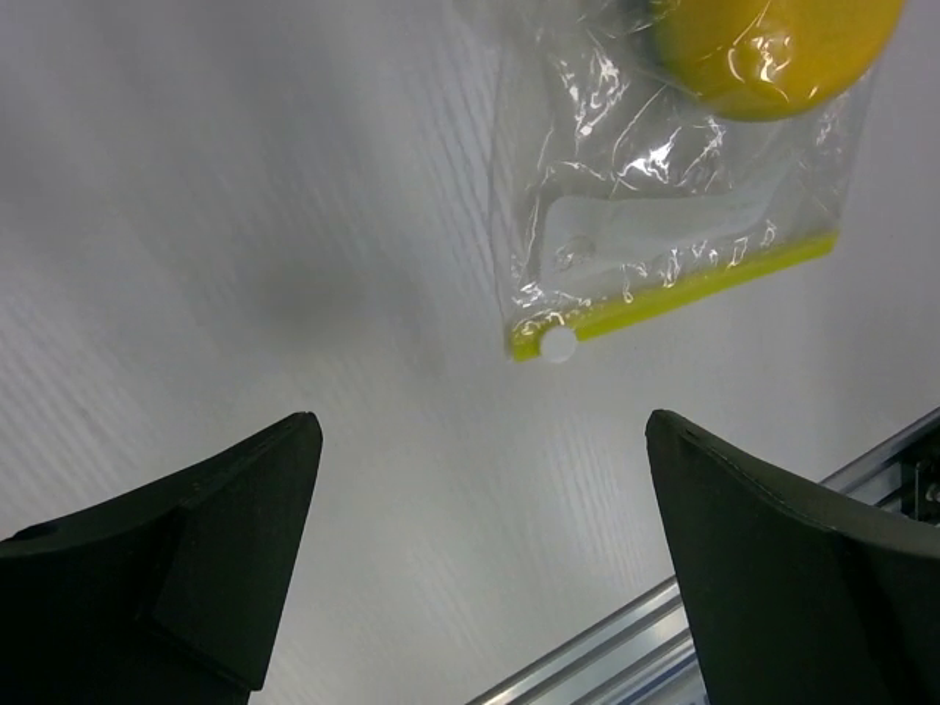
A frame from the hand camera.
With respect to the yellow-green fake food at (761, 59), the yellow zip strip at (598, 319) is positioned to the left in the frame.
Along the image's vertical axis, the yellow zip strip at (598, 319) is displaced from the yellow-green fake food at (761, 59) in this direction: down.
